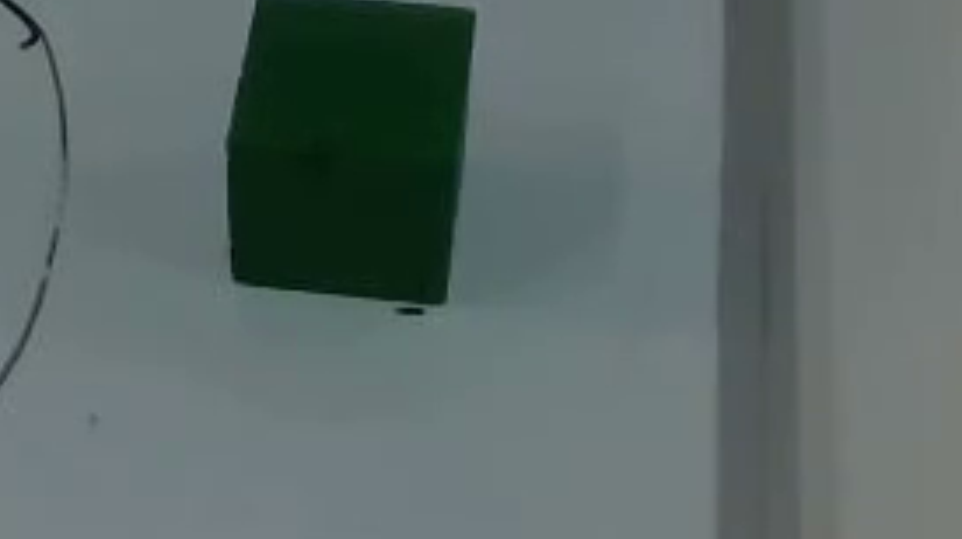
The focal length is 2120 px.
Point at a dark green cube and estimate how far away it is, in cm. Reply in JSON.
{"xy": [344, 148], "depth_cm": 45.1}
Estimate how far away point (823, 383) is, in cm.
46.7
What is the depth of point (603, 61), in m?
0.535
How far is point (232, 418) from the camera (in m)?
0.468
